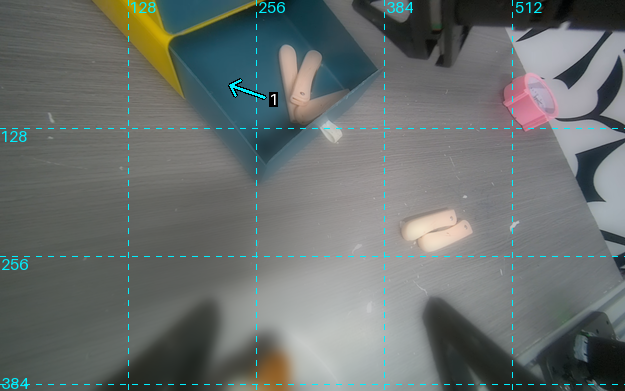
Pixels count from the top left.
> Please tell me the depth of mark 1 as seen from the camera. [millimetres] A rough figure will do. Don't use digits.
Two hundred fifty-four millimetres.
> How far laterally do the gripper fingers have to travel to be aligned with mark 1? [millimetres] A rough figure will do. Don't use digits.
One hundred two millimetres left.
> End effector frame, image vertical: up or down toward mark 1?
Up.
